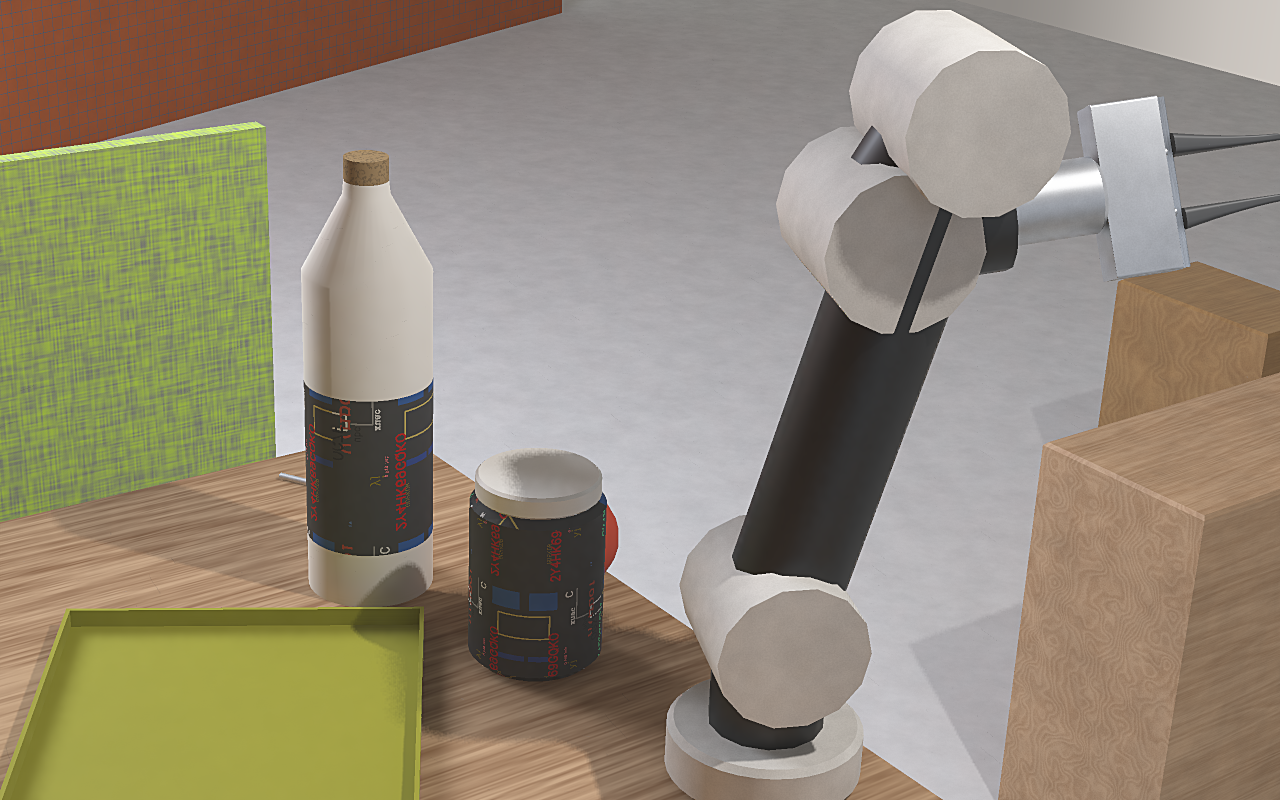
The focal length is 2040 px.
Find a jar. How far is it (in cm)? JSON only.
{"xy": [536, 564], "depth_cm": 129.1}
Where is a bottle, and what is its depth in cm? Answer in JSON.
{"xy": [368, 397], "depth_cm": 135.4}
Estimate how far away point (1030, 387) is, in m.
3.679
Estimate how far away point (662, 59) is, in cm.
595.3
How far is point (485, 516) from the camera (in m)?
1.295
